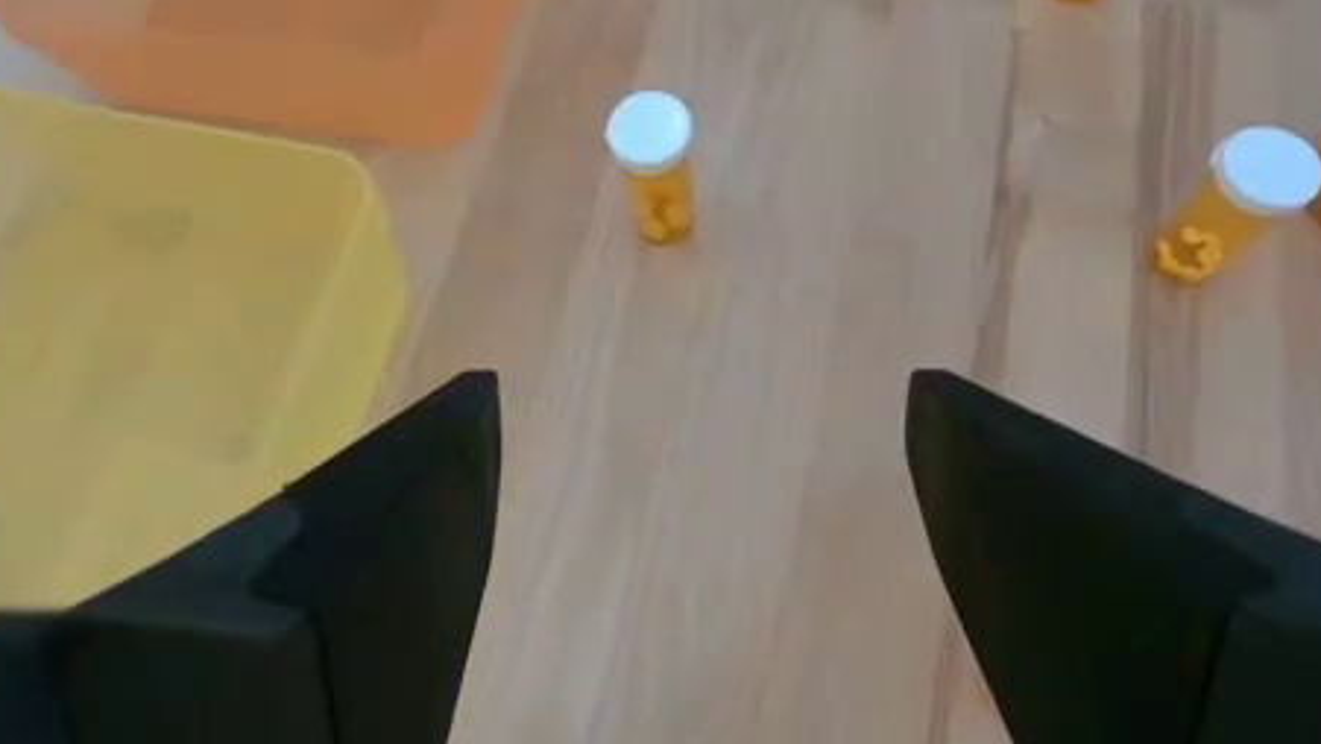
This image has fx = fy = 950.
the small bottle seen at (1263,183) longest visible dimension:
6cm
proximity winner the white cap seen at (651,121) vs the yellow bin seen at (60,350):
The white cap
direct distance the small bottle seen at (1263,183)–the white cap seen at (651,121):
18cm
